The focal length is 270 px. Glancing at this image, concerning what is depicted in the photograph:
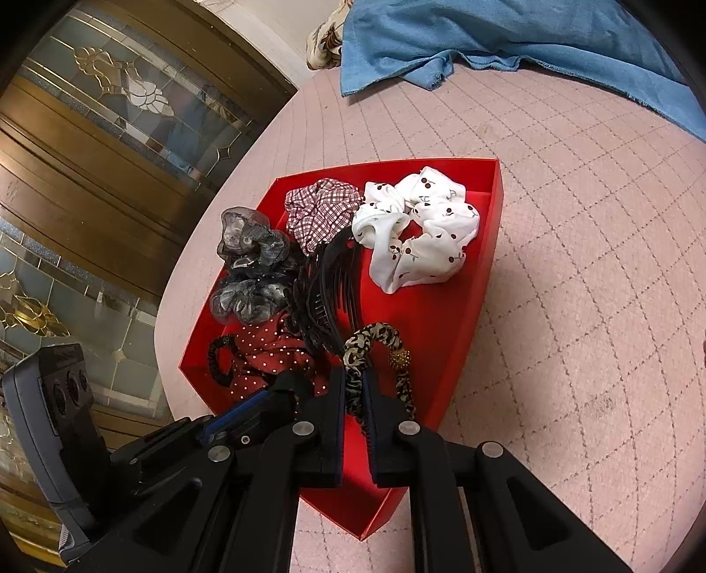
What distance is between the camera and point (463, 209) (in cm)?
15.0

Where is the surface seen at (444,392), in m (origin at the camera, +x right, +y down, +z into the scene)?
(0.047, 0.042, 0.121)

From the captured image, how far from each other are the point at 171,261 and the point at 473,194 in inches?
37.59

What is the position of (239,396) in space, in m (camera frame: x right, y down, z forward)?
(-0.080, 0.067, 0.180)

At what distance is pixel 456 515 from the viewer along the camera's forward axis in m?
0.04

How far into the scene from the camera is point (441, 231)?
0.15m

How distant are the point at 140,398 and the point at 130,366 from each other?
0.16 meters

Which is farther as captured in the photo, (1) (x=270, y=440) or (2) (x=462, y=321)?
(2) (x=462, y=321)

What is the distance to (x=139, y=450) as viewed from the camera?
118 millimetres

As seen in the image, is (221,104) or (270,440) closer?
(270,440)

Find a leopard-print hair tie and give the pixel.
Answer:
[373,335]

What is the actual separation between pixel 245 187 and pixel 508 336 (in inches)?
18.38

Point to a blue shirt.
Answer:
(507, 35)

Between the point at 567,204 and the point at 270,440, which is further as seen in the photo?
the point at 567,204

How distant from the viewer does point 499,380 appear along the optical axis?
0.13 m

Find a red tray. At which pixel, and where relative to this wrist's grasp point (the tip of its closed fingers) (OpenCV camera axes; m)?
(480,273), offset (0.067, -0.053, -0.002)

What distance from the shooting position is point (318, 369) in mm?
179

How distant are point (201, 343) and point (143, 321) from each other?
807 mm

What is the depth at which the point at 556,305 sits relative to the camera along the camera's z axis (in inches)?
4.84

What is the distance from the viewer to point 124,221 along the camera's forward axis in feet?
2.05
